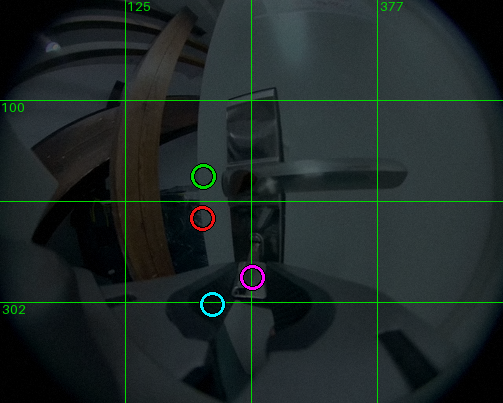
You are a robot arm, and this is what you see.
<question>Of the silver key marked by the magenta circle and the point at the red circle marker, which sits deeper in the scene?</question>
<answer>The point at the red circle marker.</answer>
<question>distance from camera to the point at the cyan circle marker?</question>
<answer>5.1 cm.</answer>
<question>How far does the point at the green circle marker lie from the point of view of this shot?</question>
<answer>16.4 cm.</answer>
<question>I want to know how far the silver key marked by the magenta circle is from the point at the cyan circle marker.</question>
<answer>3.3 cm.</answer>
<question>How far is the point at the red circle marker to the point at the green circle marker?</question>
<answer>6.3 cm.</answer>
